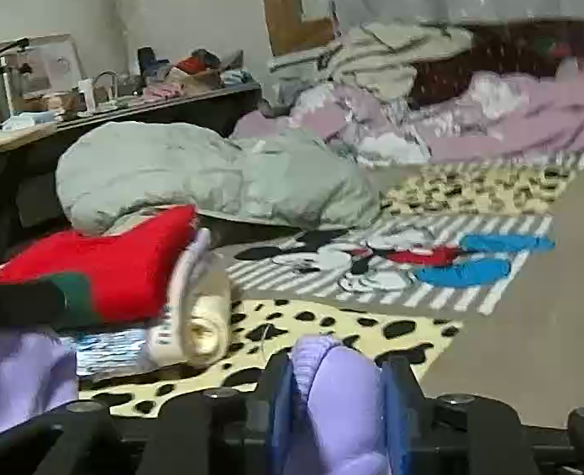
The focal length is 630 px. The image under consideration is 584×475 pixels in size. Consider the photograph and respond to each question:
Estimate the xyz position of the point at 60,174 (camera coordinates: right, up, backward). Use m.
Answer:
(-0.382, 0.102, -0.982)

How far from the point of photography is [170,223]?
562 millimetres

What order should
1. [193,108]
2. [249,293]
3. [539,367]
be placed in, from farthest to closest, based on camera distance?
1. [193,108]
2. [249,293]
3. [539,367]

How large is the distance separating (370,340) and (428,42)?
1.151m

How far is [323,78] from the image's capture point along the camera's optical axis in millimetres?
1524

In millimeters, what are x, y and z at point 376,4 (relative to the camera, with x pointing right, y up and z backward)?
(228, 642, -1634)

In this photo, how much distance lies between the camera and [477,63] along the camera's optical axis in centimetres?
140.9

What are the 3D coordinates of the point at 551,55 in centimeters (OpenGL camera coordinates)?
(65.8, 46.4, -145.5)

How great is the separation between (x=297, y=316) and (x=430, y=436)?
1.527 feet

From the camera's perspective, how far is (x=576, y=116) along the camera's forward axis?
1076 mm

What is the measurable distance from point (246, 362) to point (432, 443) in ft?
1.300

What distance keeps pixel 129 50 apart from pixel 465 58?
4.652 ft

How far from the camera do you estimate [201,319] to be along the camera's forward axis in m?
0.499

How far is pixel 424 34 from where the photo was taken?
1468 mm

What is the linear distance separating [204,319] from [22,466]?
1.381 feet

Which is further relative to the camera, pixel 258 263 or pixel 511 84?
pixel 511 84

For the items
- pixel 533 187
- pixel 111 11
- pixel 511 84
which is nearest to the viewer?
pixel 533 187

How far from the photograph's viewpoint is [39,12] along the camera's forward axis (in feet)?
6.663

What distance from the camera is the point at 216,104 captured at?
195.0cm

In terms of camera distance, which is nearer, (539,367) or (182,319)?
(539,367)

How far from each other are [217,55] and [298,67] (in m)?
0.282

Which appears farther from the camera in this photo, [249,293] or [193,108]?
[193,108]

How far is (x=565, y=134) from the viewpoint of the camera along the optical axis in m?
1.068
